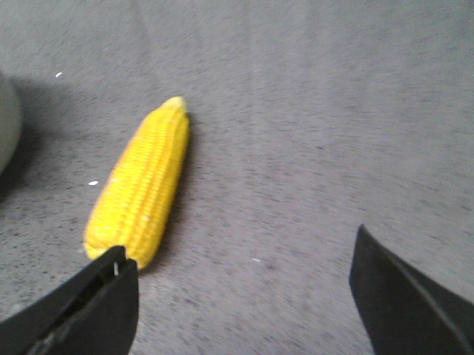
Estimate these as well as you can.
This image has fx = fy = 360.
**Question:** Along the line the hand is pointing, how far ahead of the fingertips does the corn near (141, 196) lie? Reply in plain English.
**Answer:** It's 0.14 m.

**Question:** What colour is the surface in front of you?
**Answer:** The surface is a speckled grey.

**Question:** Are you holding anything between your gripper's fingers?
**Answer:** No, nothing.

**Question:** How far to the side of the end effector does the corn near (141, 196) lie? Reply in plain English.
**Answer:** Approximately 0.07 m to the left.

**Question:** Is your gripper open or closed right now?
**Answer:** It's open.

